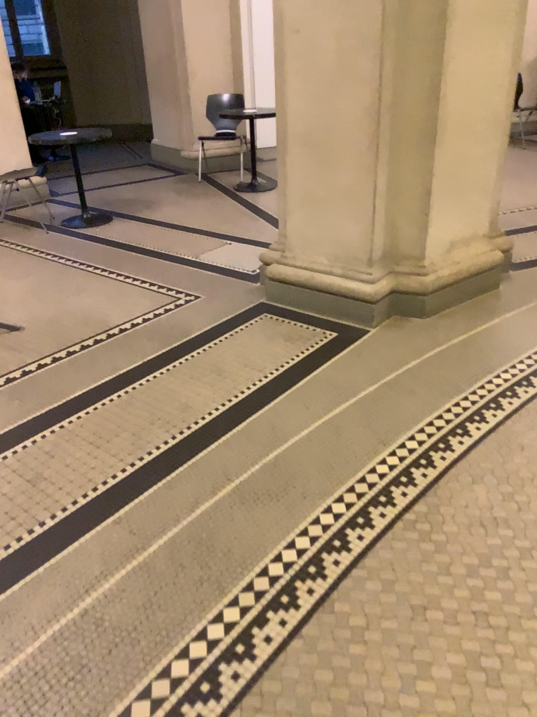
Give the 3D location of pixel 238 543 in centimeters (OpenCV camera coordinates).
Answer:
(-9, 57, 176)

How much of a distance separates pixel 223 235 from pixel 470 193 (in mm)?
1998

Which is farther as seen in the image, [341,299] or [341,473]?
[341,299]

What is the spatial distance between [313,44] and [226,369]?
5.11 feet

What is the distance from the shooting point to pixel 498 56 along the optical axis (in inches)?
115

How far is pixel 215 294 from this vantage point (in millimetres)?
3514

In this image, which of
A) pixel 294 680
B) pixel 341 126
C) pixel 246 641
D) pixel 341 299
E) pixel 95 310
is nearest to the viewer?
pixel 294 680

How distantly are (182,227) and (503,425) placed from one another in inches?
129

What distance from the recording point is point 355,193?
2.88 meters

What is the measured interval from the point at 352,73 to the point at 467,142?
2.40 ft

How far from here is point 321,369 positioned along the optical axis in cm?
266

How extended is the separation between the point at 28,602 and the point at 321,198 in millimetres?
2238

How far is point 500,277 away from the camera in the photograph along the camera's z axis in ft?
11.6

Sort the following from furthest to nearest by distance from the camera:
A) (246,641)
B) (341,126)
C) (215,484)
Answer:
(341,126) → (215,484) → (246,641)

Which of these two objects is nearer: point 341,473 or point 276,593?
point 276,593

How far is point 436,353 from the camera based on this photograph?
2.74 meters

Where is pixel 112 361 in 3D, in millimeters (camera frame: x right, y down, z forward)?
(-740, 51, 2820)

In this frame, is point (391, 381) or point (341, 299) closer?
point (391, 381)

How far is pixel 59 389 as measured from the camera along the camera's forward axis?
2609mm

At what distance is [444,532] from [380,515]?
195 mm

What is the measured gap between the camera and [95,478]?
2.04m

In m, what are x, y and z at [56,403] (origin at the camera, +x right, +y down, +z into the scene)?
(-0.89, 0.22, 2.50)

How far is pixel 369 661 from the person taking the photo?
4.62 feet
